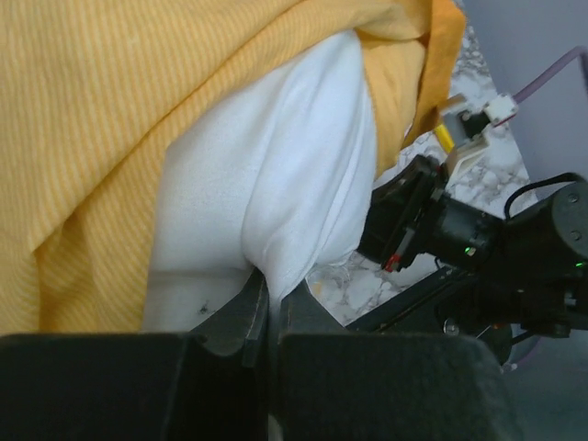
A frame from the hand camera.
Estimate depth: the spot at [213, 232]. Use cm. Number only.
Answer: 11.2
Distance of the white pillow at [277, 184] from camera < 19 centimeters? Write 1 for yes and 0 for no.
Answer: 1
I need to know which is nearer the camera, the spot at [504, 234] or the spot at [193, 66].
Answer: spot at [193, 66]
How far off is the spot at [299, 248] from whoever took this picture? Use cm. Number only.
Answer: 10.9
